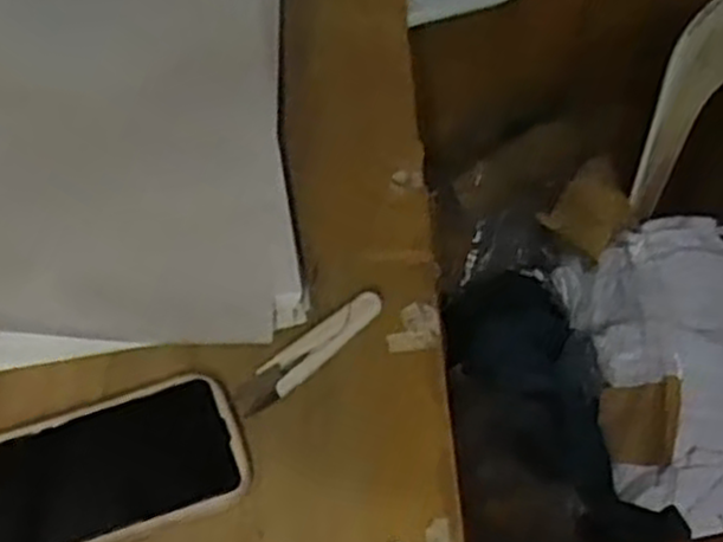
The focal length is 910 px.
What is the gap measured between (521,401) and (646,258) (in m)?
0.221

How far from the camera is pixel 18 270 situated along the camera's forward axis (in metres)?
0.527

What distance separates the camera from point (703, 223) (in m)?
0.961

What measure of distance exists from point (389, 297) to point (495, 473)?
0.858ft

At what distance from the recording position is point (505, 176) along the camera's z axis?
92.7cm

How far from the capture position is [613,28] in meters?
1.164

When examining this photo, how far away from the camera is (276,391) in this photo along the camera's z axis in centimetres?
49.5

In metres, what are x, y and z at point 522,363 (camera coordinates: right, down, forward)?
(0.140, 0.084, 0.808)

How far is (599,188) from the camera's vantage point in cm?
76.2

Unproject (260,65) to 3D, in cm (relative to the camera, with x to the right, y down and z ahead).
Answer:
(-6.8, -13.4, 61.5)

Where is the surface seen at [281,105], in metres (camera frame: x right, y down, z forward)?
(-0.054, -0.106, 0.607)

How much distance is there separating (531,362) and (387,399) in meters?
0.340

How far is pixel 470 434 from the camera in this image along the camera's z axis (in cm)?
73.4

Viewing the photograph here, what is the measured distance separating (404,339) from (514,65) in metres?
0.791

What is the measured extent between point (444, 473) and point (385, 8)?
1.161ft

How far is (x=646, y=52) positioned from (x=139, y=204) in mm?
870

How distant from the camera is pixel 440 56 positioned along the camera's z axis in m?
1.195

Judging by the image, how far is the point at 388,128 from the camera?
1.972 feet
